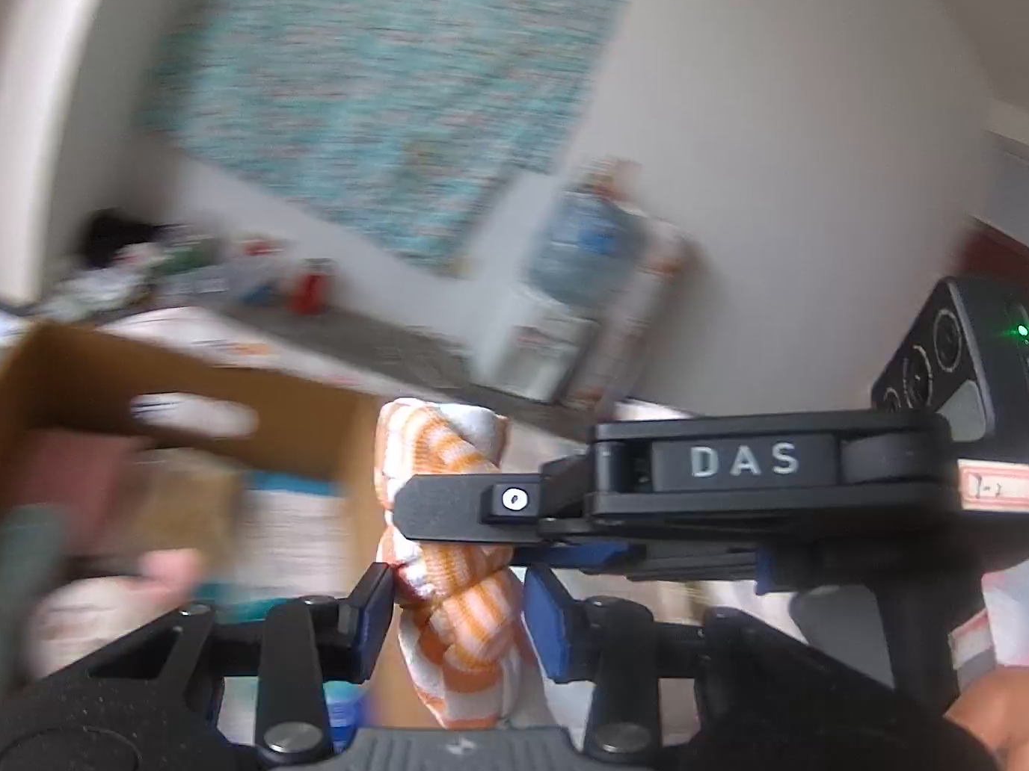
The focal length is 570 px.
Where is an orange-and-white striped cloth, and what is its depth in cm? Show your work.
Location: (464, 638)
Edges: (396, 567), (510, 557)
Apparent size = sqrt((510 - 396)^2 + (567 - 557)^2) = 114 px
Physical size: about 2.9 cm
Depth = focal length * physical size / apparent size = 570 * 2.9 / 114 = 14.5 cm
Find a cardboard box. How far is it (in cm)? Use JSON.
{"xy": [78, 378], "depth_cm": 33.6}
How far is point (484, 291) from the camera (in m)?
1.993
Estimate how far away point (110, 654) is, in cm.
7.6
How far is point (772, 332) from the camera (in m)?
2.228
